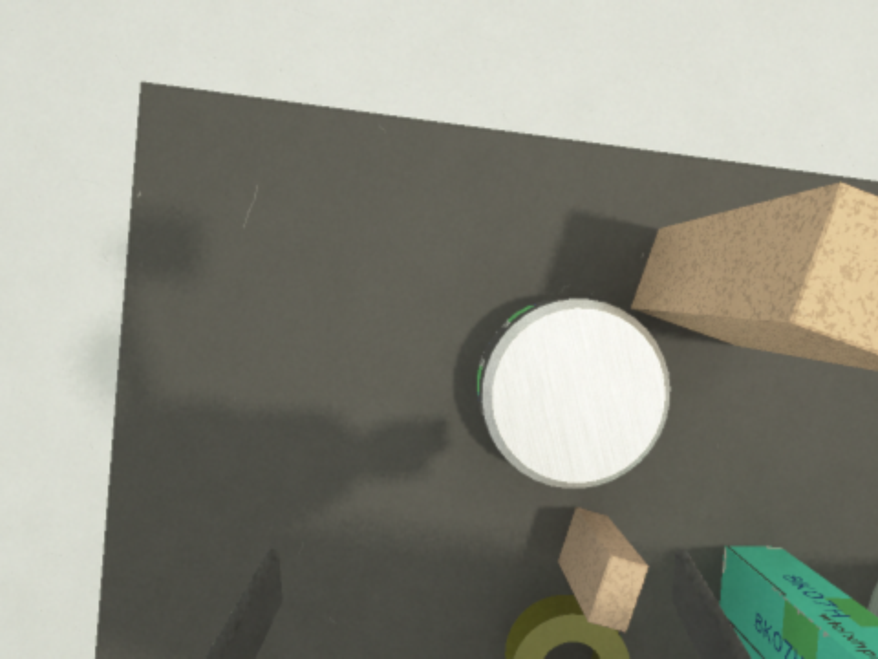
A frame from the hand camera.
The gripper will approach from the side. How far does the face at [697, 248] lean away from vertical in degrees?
0
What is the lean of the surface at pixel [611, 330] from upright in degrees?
90
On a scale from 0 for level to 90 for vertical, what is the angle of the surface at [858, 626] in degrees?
90
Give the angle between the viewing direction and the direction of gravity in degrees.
4
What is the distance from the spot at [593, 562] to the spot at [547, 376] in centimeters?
8.3
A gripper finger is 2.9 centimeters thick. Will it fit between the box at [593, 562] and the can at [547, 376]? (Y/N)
N
